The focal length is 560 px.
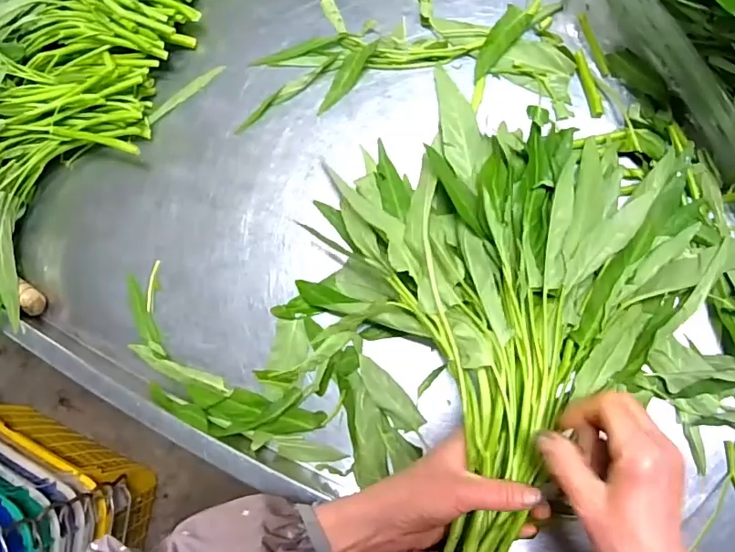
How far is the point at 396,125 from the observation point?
1.601 ft

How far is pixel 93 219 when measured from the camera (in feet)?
1.76

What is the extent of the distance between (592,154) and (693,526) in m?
0.33

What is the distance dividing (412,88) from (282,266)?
20.1 centimetres

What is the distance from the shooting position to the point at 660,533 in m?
0.25

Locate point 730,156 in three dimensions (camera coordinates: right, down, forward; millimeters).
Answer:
(311, -111, 402)

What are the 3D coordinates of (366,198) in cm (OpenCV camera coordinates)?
(-0.1, -6.4, 45.7)

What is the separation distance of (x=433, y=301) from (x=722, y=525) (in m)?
0.34

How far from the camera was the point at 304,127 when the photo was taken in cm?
50.0

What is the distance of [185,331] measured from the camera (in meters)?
0.49

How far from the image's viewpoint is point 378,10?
0.51m

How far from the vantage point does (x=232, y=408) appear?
472mm

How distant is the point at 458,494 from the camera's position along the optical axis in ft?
1.04

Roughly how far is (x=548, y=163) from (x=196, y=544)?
386 millimetres

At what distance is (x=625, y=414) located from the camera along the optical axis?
0.920 ft

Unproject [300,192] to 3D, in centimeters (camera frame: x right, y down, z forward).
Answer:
(-5.8, -7.4, 48.9)
